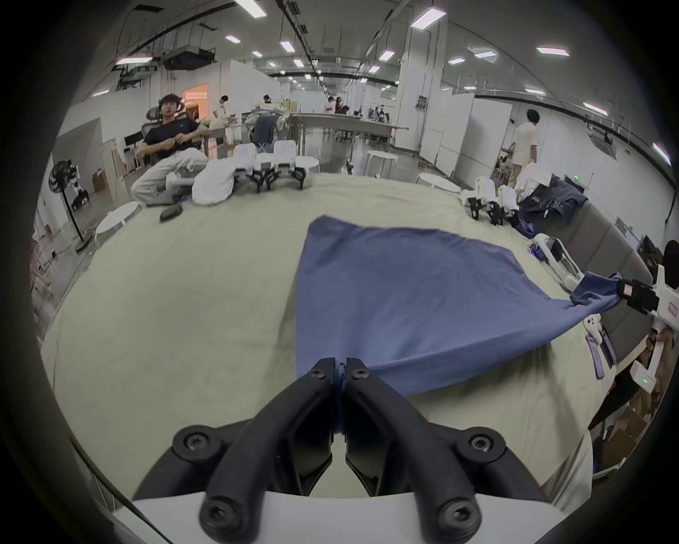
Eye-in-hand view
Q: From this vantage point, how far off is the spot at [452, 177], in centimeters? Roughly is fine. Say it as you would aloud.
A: Three hundred sixteen centimetres
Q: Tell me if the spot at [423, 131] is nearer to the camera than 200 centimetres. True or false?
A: False
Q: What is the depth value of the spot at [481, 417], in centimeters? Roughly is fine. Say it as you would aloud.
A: Nineteen centimetres
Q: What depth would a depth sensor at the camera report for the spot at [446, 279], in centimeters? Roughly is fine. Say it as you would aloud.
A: Thirty-four centimetres
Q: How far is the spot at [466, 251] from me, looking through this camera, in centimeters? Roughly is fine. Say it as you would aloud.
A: Forty-three centimetres
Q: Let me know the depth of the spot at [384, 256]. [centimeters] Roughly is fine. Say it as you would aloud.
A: Thirty-eight centimetres
